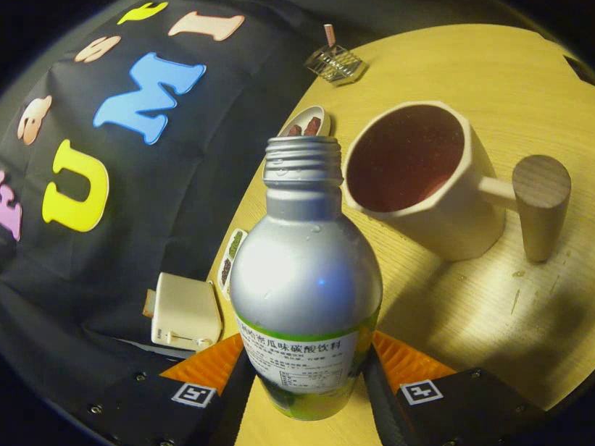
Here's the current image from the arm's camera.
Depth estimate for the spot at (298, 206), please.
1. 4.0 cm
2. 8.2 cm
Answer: 2
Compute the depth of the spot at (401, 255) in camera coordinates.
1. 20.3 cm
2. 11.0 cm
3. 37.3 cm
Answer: 1
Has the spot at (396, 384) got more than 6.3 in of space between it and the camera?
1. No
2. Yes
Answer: 1
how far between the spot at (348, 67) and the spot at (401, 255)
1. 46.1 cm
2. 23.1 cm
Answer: 1
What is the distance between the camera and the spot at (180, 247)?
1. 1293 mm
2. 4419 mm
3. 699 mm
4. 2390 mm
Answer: 3
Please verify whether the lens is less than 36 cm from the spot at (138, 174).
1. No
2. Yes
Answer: 1
